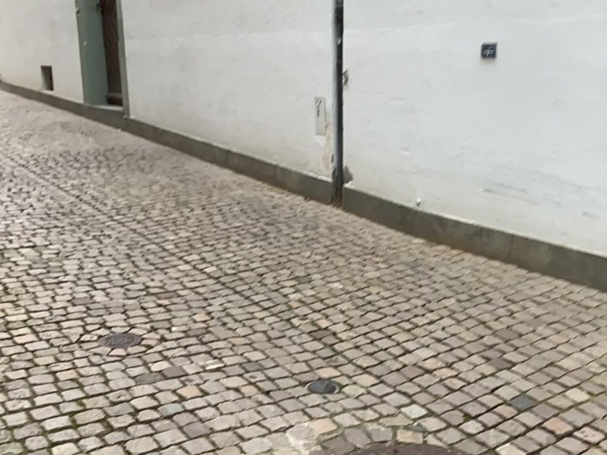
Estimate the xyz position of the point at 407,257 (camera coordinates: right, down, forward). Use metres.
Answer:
(0.63, 0.18, 4.87)

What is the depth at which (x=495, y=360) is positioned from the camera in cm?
352

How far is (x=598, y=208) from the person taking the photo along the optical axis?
418 cm

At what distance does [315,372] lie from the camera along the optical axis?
3.46 metres

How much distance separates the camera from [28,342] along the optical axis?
144 inches

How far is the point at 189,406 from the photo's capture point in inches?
122

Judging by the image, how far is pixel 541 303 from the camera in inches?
162

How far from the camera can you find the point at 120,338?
3759 mm

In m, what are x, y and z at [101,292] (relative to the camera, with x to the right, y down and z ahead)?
(-1.08, 0.35, 4.37)

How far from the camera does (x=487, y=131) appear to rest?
4744 mm

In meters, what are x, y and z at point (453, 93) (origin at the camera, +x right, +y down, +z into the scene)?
(0.91, -0.81, 4.92)

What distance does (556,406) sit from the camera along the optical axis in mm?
3114
